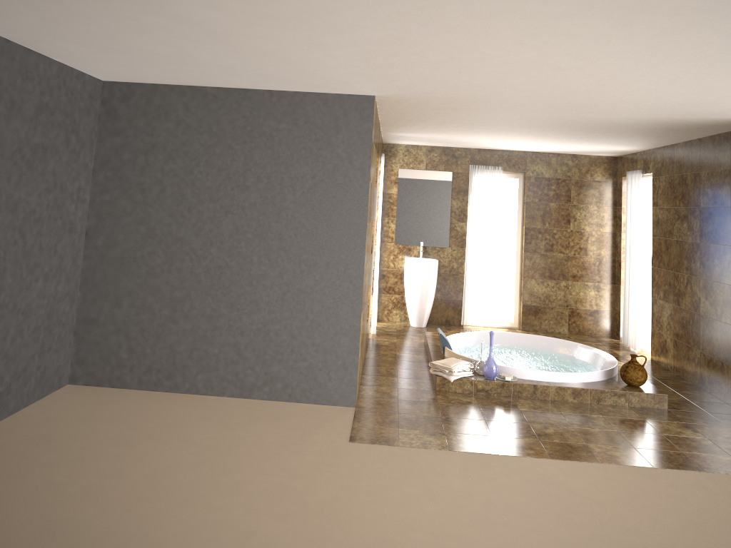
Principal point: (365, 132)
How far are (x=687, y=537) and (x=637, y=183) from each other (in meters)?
5.25

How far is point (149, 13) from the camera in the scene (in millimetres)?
3193

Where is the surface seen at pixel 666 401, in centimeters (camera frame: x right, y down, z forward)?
(260, 233, 534)

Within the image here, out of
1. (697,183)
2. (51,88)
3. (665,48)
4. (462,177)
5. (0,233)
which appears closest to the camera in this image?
(665,48)

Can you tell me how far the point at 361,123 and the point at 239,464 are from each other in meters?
2.61

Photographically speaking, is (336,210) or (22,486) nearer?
(22,486)

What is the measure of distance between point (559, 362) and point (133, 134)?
15.9ft

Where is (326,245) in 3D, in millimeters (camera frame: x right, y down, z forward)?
(-317, 919, 5020)

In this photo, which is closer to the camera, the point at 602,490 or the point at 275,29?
the point at 275,29

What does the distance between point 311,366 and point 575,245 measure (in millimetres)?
5033

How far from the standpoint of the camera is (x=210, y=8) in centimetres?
304

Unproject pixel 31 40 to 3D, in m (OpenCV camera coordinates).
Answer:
(-2.14, -0.59, 3.96)

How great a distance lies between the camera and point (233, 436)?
4.12 m

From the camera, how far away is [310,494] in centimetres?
337

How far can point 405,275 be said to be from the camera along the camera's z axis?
27.6 ft

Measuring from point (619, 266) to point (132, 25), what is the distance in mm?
7323

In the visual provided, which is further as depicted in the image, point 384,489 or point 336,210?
point 336,210

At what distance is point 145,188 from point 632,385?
460cm

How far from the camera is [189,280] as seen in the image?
16.5 ft

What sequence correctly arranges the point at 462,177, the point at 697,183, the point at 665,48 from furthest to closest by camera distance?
1. the point at 462,177
2. the point at 697,183
3. the point at 665,48

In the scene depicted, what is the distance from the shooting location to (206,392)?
492 centimetres

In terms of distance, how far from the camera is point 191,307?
197 inches

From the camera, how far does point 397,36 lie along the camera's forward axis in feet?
10.9
